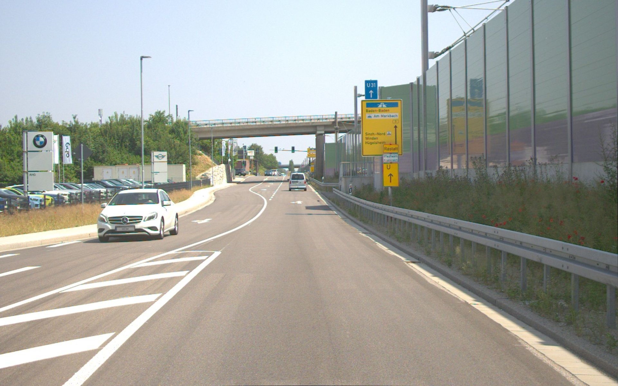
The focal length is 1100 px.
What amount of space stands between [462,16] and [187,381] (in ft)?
149

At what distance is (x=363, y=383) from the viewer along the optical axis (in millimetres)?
8069

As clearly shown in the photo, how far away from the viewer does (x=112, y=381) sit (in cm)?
823

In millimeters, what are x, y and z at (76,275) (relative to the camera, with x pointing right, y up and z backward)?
(-3903, -1452, -18652)

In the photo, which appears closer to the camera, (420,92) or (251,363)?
(251,363)

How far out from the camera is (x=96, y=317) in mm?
12032

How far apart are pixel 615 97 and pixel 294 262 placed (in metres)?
7.12

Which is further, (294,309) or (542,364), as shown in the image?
(294,309)

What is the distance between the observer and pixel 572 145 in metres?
25.3

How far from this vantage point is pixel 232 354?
9.44 m

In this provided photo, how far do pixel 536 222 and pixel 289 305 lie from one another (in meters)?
9.91

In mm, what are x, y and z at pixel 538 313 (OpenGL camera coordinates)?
(2562, -1370, -12218)

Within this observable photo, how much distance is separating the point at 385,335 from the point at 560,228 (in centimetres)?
808

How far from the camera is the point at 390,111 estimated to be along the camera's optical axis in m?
51.0

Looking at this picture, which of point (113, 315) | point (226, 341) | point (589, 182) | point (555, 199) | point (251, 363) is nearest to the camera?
point (251, 363)

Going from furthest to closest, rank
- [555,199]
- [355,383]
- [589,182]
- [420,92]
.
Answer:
[420,92], [589,182], [555,199], [355,383]

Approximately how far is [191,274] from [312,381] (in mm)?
9676

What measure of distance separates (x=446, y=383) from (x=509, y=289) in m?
6.68

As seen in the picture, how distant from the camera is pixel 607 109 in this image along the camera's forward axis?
22287 mm

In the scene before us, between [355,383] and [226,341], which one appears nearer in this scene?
[355,383]

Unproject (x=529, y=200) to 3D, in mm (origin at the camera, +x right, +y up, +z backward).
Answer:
(4666, -235, -23128)

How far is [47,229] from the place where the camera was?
3464 centimetres

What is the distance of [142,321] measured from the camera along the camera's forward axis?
11.6 m
